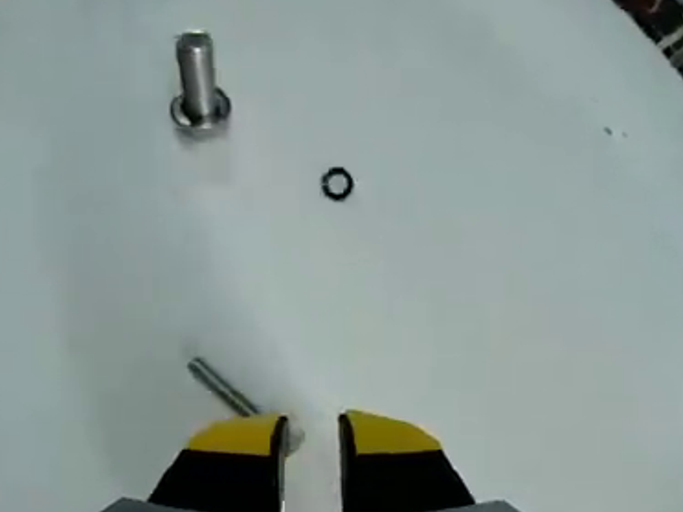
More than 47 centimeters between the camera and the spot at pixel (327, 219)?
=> no
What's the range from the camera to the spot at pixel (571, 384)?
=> Looks like 21.1 centimeters.
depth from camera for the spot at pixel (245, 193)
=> 21.1 centimeters.
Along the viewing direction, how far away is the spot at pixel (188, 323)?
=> 17.8 centimeters, roughly.
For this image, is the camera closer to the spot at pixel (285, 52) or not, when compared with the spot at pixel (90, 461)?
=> no
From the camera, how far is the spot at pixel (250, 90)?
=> 24.1 centimeters from the camera.
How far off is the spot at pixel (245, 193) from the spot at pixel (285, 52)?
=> Close to 13.0 centimeters.
